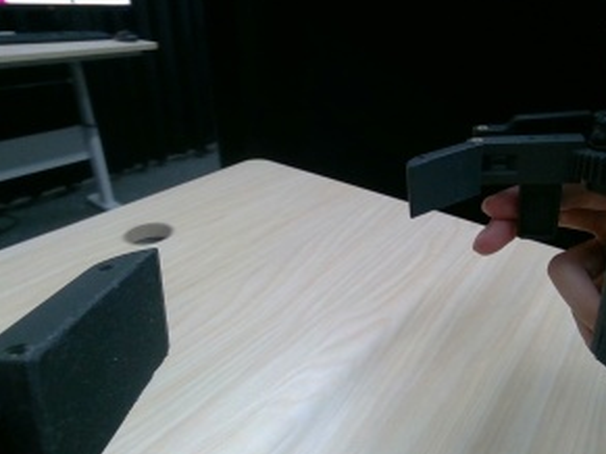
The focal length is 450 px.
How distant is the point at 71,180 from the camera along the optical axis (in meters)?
2.390

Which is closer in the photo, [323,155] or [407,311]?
[407,311]

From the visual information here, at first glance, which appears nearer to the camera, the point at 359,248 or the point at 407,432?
the point at 407,432

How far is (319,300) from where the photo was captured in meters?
0.395

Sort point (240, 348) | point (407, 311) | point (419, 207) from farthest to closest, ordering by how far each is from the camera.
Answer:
point (407, 311) > point (240, 348) > point (419, 207)

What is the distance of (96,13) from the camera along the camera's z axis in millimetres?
2092

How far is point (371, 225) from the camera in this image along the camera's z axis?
0.516m

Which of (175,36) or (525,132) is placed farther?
(175,36)

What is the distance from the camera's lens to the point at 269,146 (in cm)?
171.7

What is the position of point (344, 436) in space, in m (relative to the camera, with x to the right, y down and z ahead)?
(0.026, 0.130, 0.276)

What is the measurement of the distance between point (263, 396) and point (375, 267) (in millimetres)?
181

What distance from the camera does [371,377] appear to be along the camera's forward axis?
12.47 inches

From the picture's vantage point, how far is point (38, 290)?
420 mm

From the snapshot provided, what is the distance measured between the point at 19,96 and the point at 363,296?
210.9 cm

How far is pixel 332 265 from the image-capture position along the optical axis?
445 mm

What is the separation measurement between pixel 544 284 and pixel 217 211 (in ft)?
1.207

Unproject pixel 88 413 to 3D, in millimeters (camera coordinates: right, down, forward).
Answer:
(-31, 27, 68)

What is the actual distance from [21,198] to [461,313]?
2.380 metres

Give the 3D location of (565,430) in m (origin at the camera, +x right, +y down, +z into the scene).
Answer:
(0.167, 0.129, 0.271)

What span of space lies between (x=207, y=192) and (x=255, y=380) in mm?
336

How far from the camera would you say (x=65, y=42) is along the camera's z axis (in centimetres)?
170.3

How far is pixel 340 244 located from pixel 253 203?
0.146 metres

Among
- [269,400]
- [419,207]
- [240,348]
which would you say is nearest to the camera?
[419,207]
